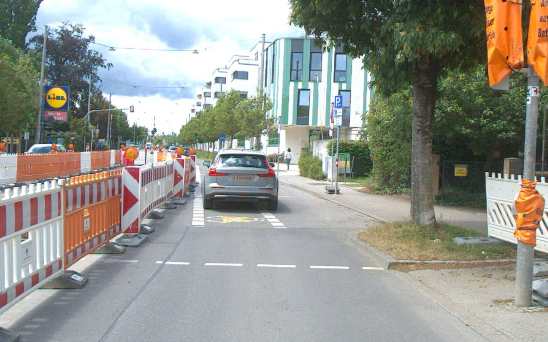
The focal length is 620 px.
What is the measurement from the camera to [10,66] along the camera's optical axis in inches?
1559

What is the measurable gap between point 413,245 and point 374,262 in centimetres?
101

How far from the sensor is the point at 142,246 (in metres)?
9.65

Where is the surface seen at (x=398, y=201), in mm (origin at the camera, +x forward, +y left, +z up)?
(19034, -3806, -884)

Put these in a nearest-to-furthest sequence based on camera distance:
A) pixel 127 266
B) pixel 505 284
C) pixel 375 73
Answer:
pixel 505 284 < pixel 127 266 < pixel 375 73

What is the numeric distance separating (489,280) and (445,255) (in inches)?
49.3

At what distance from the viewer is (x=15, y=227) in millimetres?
5411

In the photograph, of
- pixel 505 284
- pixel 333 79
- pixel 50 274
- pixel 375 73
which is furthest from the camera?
pixel 333 79

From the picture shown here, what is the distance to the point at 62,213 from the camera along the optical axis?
6.87 meters

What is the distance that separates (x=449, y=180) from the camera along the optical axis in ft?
73.7

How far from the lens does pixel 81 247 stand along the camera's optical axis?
24.8 ft

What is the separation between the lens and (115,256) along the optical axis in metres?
8.75

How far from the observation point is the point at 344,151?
31.3 metres

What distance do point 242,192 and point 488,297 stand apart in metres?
8.46

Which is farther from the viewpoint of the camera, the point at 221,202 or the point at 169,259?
the point at 221,202

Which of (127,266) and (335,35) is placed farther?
(335,35)

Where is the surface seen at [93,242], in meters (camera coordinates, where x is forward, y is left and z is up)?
(8.18, 2.34, -0.88)

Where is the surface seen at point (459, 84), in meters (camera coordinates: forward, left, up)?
(18.05, -5.42, 2.40)

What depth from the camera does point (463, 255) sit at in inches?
340

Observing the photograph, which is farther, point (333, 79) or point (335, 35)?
point (333, 79)

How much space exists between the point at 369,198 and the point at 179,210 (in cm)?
715

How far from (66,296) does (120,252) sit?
99.0 inches

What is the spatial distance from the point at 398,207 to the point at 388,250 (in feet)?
27.0
